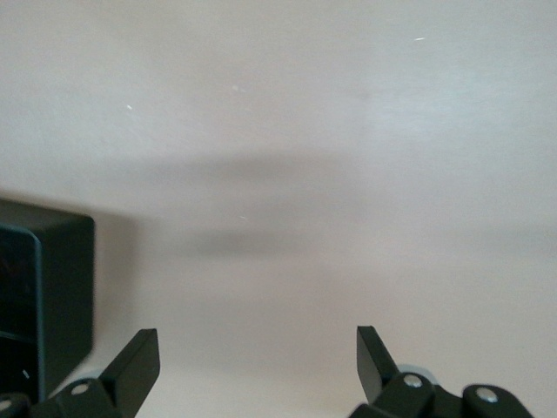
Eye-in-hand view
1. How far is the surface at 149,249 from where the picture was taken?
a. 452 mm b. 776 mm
a. 452 mm
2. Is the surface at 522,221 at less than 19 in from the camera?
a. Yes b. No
a. Yes
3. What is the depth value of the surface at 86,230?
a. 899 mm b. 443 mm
b. 443 mm
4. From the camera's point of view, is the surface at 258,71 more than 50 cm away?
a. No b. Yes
a. No
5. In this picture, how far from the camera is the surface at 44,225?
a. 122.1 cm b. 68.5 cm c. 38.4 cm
c. 38.4 cm
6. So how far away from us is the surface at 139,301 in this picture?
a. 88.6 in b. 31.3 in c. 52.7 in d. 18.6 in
d. 18.6 in
